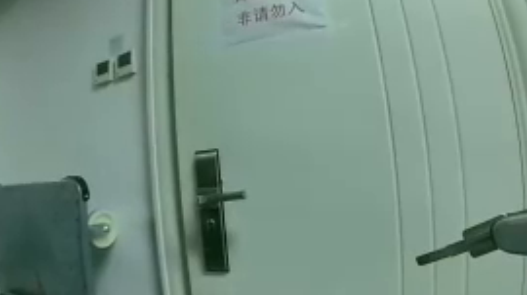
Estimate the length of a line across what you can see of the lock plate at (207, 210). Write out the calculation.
Physical size ≈ 33.5 cm
Edges: (214, 148), (226, 273)
Apparent size = sqrt((226 - 214)^2 + (273 - 148)^2) = 126 px
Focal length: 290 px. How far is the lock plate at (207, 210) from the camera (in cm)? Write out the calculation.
Depth = focal length * physical size / apparent size = 290 * 33.5 / 126 = 77.1 cm
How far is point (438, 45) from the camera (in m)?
0.612
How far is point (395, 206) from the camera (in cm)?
63.6
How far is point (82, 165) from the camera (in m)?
1.009
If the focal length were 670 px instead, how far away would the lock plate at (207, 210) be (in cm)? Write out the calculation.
Depth = focal length * physical size / apparent size = 670 * 33.5 / 126 = 178.1 cm
